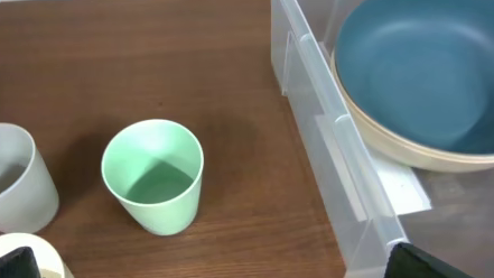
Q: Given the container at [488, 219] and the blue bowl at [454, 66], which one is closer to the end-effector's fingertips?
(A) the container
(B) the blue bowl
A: A
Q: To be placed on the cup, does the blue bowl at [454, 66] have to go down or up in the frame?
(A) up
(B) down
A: B
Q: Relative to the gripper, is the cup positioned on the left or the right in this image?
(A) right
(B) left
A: B
